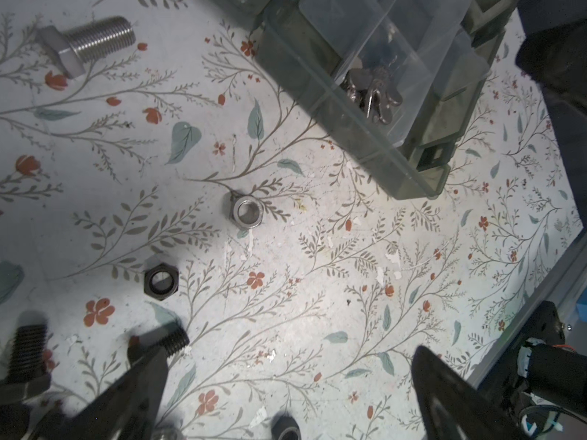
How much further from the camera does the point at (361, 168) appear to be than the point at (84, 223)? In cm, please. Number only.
9.7
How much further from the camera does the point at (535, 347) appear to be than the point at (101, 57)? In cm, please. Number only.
16.0
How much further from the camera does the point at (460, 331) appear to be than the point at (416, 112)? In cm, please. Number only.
9.3
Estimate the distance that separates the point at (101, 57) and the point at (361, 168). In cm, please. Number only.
22.5
